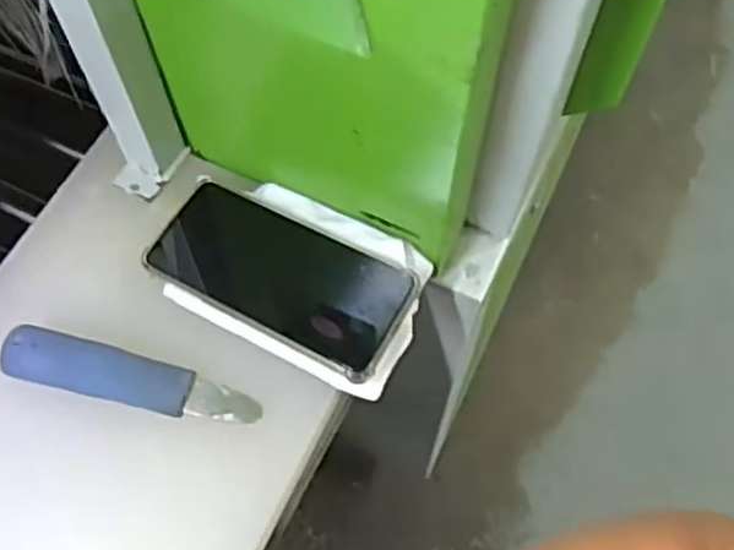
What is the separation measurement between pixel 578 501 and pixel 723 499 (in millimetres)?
201

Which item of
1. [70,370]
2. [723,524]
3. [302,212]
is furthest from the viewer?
[302,212]

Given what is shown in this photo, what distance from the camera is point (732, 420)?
4.014 feet

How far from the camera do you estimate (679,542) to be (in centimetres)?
32.5

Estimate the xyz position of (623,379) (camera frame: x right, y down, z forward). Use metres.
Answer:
(0.386, 0.155, 1.242)

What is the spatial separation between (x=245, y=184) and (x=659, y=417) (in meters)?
0.90

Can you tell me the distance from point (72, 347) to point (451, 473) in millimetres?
806

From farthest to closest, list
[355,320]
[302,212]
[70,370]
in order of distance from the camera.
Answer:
[355,320] → [302,212] → [70,370]

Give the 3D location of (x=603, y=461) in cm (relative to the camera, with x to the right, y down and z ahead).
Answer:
(34.4, 27.0, 120.7)

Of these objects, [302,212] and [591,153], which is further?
[591,153]

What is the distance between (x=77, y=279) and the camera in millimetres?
507

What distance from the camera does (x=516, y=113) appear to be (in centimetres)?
43.3

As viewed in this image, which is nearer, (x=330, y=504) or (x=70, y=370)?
(x=70, y=370)

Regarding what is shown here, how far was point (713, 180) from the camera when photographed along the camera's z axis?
1.37 m

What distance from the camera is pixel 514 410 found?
122.7 centimetres

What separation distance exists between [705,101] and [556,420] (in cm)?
66.3

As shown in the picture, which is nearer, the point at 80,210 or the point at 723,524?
the point at 723,524

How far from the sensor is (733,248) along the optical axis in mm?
1326

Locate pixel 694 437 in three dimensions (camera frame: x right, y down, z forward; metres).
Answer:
(0.476, 0.236, 1.211)

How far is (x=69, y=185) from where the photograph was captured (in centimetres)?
54.0

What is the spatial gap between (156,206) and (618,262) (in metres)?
0.95

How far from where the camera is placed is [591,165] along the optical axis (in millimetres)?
1389

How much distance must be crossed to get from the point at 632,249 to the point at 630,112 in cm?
26.3
